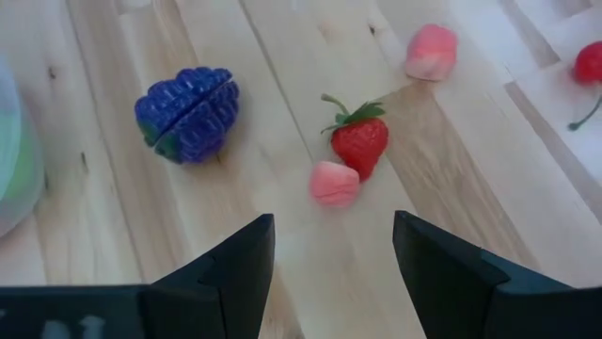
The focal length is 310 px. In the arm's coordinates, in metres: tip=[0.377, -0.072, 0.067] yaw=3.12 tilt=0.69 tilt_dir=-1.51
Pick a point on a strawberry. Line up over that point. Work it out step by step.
Strawberry: pixel (361, 141)
Going straight down, the gripper lands at: (330, 246)
Offset right in the image ≈ 0.018 m
Offset up in the image ≈ 0.052 m
Image right, in the arm's axes = (cos(yaw), sin(yaw)) = (cos(3.12), sin(3.12)) = (-1.000, 0.022)
Image up, in the arm's axes = (-sin(yaw), cos(yaw)) = (-0.022, -1.000)
Move = offset right × image right + offset up × image up = 0.018 × (-1.000, 0.022) + 0.052 × (-0.022, -1.000) = (-0.019, -0.052) m
Goal = tip + move = (0.377, -0.072) + (-0.019, -0.052) = (0.358, -0.124) m
Length of the move = √((-0.019)² + (-0.052)²) = 0.055 m
Lined up to begin with (within 0.02 m)? 0.055 ≥ 0.02, so no
